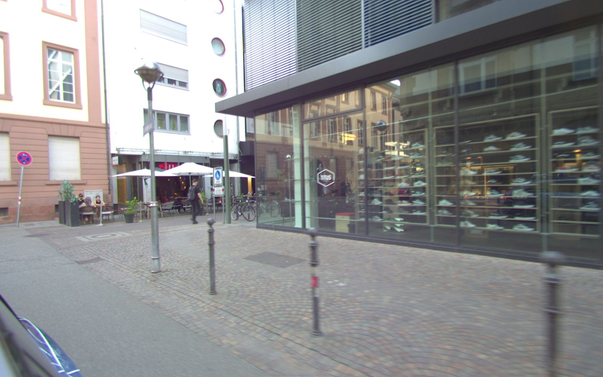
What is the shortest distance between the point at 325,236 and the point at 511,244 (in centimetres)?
407

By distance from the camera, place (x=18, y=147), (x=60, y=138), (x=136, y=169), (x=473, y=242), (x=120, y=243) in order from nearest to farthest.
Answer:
(x=473, y=242) → (x=120, y=243) → (x=18, y=147) → (x=60, y=138) → (x=136, y=169)

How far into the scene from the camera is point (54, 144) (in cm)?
1548

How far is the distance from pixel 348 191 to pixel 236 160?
13.1m

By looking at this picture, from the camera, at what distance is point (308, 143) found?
9264 millimetres

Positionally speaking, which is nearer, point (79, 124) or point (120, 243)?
point (120, 243)

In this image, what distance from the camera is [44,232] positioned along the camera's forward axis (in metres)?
11.5

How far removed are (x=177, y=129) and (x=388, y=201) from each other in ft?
52.4

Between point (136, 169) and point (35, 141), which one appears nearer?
point (35, 141)

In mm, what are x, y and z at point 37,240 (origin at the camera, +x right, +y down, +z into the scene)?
(-8128, 1559, 9584)

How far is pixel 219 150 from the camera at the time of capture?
22161 mm

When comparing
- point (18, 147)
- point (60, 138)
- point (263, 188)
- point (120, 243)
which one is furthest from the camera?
point (263, 188)

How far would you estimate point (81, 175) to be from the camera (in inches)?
635

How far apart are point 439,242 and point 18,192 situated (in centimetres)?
1772

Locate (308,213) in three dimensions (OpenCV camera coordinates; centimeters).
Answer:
(21, 72, 930)

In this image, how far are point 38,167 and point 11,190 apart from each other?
1403 mm

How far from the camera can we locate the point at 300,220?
9560 millimetres

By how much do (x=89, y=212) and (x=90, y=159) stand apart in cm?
421

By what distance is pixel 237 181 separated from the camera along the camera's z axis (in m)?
23.3

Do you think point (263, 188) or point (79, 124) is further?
point (263, 188)

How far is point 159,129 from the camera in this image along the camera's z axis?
761 inches

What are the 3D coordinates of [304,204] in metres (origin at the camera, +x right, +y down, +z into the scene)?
(0.08, 0.43, 8.82)

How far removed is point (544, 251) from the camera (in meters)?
5.29
